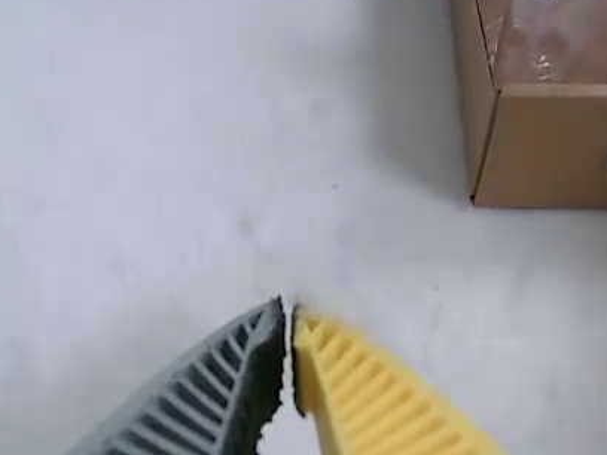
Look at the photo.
[INFO] relative depth the surface at (12, 98) wrt the surface at (161, 201): 5 centimetres
[INFO] relative depth the surface at (216, 182) wrt the surface at (133, 347): 4 centimetres
[INFO] the surface at (298, 241) depth from viewpoint: 27 centimetres
